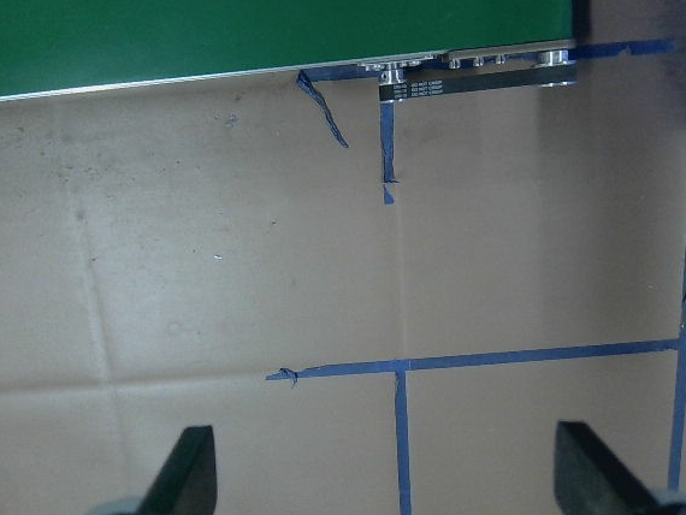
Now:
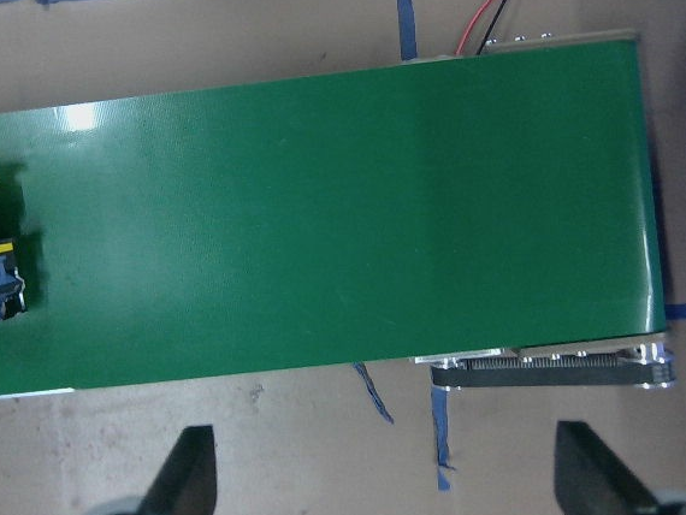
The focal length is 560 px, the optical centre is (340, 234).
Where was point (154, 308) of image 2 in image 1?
[138, 15]
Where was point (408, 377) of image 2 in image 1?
[360, 107]
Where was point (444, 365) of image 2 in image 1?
[389, 80]
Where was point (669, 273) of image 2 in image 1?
[589, 16]
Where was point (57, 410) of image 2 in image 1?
[57, 138]
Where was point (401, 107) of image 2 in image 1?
out of view
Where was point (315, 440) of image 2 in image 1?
[282, 163]
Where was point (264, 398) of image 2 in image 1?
[237, 127]
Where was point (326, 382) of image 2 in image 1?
[291, 112]
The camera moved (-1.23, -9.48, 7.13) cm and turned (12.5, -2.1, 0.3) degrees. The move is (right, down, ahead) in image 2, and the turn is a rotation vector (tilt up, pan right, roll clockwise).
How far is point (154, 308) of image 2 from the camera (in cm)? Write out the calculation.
In image 1: (138, 15)
Lens distortion: small
Without the rotation = (138, 15) rotated by (-12.5, 2.1, -0.3) degrees = (171, 149)
Parallax in y = 149 - 308 = -159 px
Pixels from centre = 149 - 234 = -85 px
Depth = (focal length * move down - pixels from centre * move ahead) / parallax = (560 * (-9.48) - (-85) * 7.13) / (-159) = (-5308.8 - (-606.05)) / (-159) = -4702.75 / (-159) = 29.6 cm
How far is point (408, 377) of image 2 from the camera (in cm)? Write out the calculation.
In image 1: (360, 107)
Lens distortion: small
Without the rotation = (360, 107) rotated by (-12.5, 2.1, -0.3) degrees = (380, 231)
Parallax in y = 231 - 377 = -146 px
Pixels from centre = 231 - 234 = -3 px
Depth = (focal length * move down - pixels from centre * move ahead) / parallax = (560 * (-9.48) - (-3) * 7.13) / (-146) = (-5308.8 - (-21.39)) / (-146) = -5287.41 / (-146) = 36.2 cm
